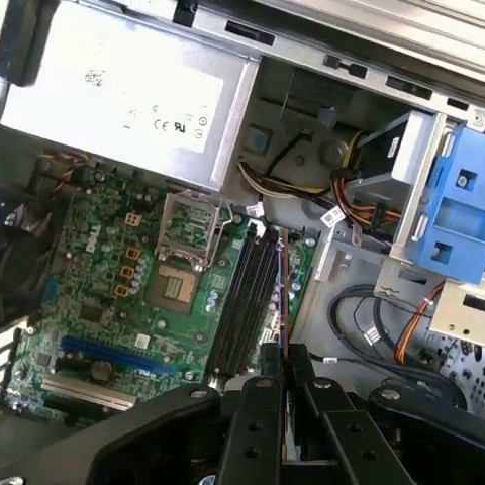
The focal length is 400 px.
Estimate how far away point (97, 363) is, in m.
0.376
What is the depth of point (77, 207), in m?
0.367
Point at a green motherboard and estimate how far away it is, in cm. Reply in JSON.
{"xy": [135, 303], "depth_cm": 37.7}
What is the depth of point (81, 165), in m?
0.357
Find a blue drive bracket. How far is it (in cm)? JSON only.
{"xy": [470, 184], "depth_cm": 22.7}
